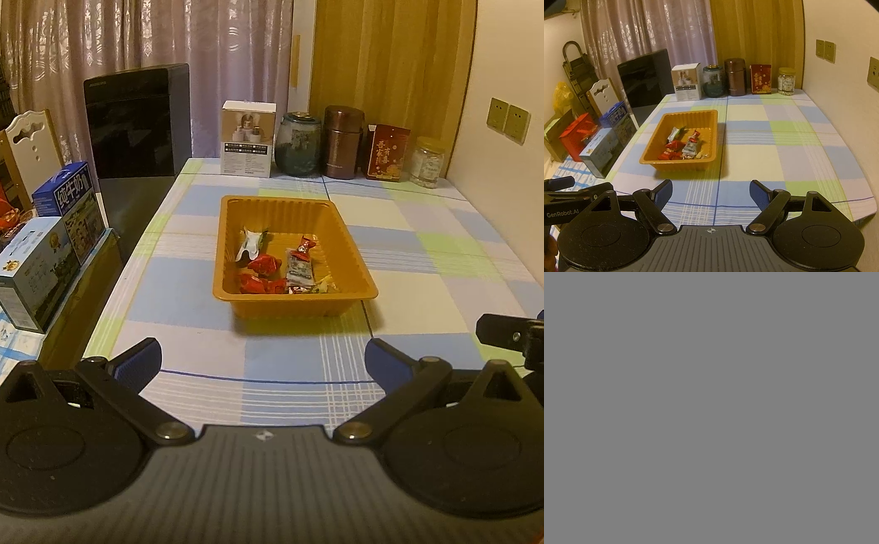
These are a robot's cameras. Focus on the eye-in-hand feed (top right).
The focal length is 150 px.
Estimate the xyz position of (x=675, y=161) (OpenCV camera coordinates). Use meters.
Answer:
(-0.087, 0.041, 0.385)

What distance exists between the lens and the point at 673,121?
59.8 cm

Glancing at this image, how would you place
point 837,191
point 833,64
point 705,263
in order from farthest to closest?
1. point 833,64
2. point 837,191
3. point 705,263

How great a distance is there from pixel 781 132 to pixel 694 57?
1.414 metres

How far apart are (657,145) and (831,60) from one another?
75.7 cm

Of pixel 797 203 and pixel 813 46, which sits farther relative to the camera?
pixel 813 46

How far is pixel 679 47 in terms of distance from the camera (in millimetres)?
1440

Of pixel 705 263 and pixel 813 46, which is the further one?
pixel 813 46

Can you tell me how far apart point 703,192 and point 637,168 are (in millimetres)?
239

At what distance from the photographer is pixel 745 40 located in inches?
26.64

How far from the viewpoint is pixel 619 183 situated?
42.7cm

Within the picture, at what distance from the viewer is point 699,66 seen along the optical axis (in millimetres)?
738

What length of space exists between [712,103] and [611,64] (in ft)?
5.746

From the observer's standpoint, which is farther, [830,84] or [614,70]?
[614,70]

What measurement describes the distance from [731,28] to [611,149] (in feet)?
3.278

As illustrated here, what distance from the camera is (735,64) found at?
693 mm

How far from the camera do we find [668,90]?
43.29 inches

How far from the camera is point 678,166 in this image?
41.1cm

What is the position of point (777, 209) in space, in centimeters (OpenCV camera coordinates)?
(3.4, 3.3, 6.9)

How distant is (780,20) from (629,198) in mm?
935

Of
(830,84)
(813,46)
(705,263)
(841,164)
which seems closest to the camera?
(705,263)

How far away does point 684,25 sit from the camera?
1280mm

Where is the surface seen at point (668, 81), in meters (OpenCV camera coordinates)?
(-0.322, -0.490, 1.098)
